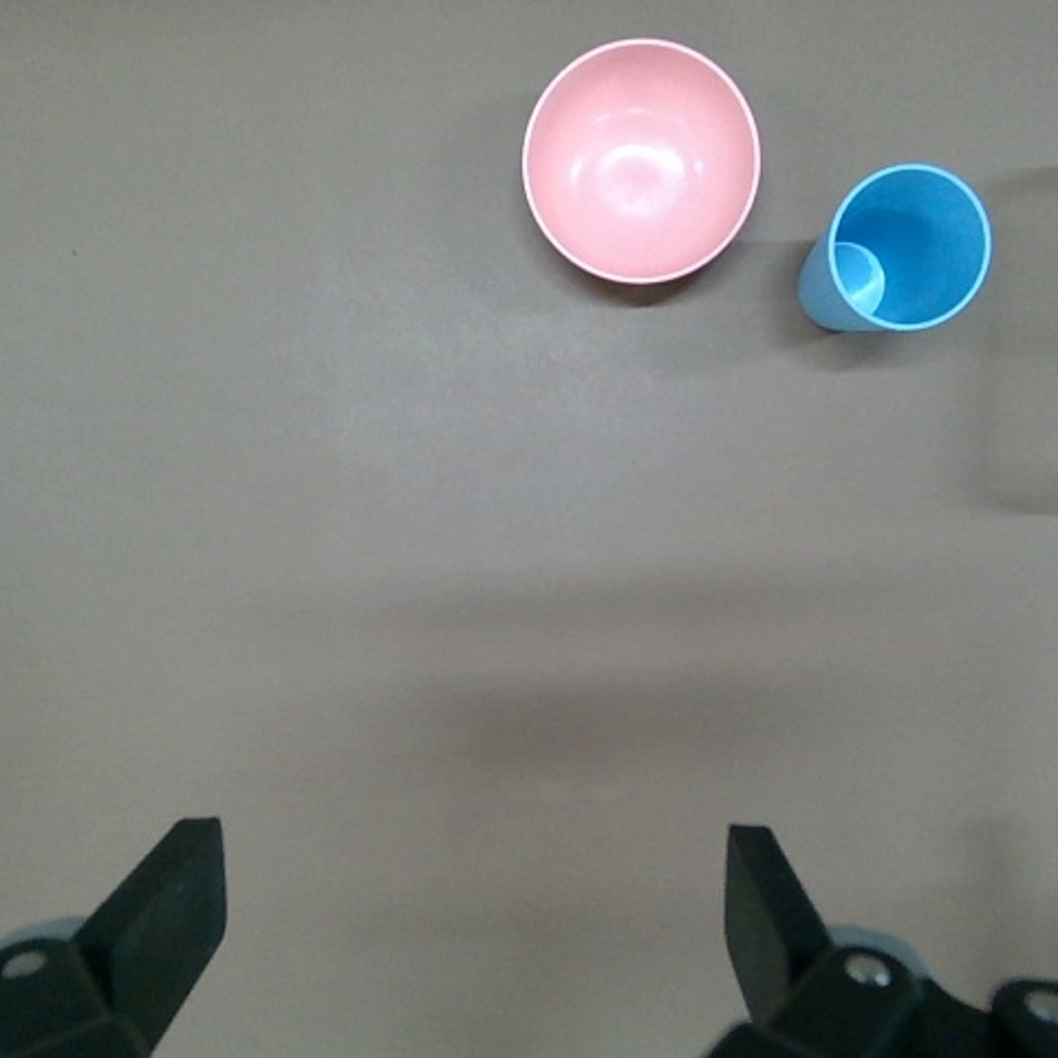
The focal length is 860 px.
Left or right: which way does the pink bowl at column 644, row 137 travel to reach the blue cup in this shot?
right
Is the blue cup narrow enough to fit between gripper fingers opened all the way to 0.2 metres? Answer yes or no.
Yes
